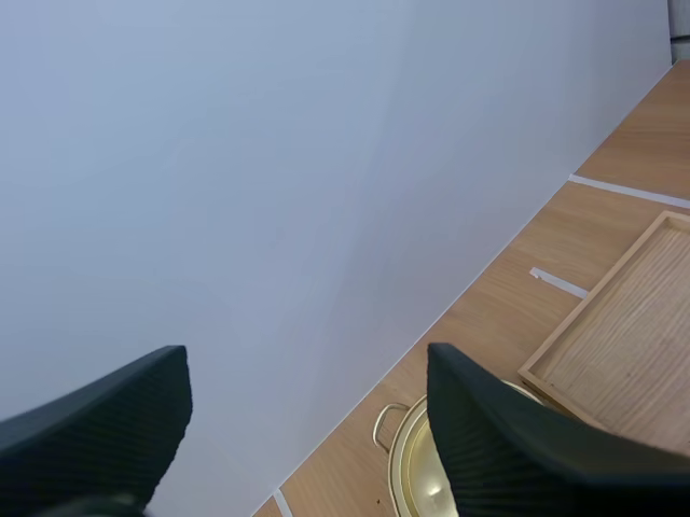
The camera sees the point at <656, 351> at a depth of 0.411 m.
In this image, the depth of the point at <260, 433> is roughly 0.502 m.
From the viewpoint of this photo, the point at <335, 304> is 0.485 m away.
